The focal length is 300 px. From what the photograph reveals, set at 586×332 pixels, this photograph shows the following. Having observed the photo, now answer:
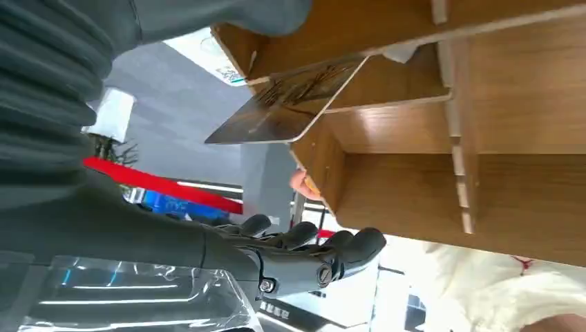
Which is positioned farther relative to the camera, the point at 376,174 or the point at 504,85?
the point at 376,174

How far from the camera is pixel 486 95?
0.148 m

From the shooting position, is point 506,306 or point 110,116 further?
point 110,116

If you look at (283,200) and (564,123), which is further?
(283,200)

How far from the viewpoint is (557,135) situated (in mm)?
152

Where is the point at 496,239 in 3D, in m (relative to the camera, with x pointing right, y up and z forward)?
(0.111, -0.039, 0.163)

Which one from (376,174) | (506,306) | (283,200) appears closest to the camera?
(376,174)

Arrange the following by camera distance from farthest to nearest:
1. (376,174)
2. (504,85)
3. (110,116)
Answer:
(110,116)
(376,174)
(504,85)

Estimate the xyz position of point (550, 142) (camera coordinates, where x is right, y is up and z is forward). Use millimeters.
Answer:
(137, 14, 157)

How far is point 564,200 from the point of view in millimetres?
152

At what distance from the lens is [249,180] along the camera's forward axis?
1205mm

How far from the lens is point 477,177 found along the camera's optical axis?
17.5cm

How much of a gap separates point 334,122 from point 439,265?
0.643m

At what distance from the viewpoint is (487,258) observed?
671mm

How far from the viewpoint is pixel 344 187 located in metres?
0.231

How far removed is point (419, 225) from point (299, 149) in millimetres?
90

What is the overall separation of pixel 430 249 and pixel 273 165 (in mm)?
674

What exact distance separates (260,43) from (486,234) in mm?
162

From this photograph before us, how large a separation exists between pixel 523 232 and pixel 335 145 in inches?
4.96

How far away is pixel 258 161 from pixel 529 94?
3.578 ft

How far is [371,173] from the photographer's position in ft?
0.728

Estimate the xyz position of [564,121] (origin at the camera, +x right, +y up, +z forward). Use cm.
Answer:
(13.2, 2.3, 14.4)

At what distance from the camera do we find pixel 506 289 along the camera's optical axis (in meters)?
0.641
